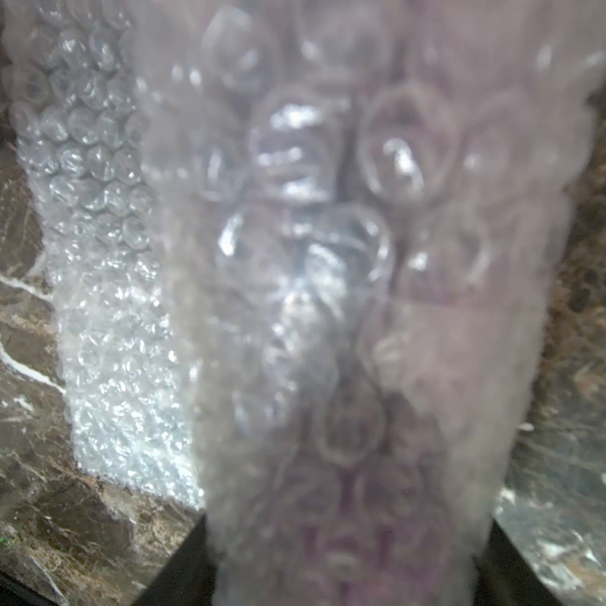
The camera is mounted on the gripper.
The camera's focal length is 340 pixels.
The distance between the camera and the bubble wrap at column 68, row 81 comes out to 4.2 inches.
To point straight at the bubble wrap at column 68, row 81, the robot's hand shifts in its camera picture up.
The lateral offset of the bubble wrap at column 68, row 81 from the gripper fingertips is 3.4 inches to the left.
